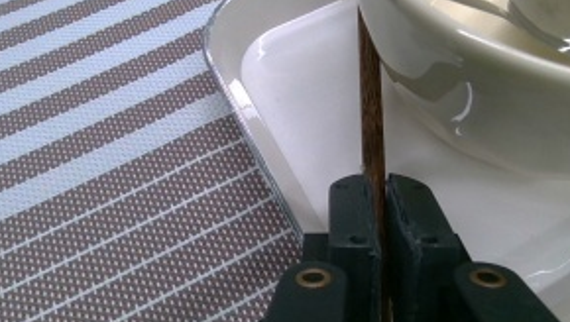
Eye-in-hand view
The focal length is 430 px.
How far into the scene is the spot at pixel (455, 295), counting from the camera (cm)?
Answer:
6 cm
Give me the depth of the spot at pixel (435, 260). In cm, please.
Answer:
7 cm
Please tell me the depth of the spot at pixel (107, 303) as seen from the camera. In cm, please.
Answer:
13 cm
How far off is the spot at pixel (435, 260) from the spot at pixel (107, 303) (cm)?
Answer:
10 cm
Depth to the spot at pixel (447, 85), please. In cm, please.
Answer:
8 cm
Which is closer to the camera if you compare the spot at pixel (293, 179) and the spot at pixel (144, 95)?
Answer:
the spot at pixel (293, 179)
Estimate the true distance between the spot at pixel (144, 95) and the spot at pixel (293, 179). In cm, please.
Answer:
7 cm
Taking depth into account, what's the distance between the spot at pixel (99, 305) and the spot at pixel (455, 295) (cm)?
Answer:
10 cm
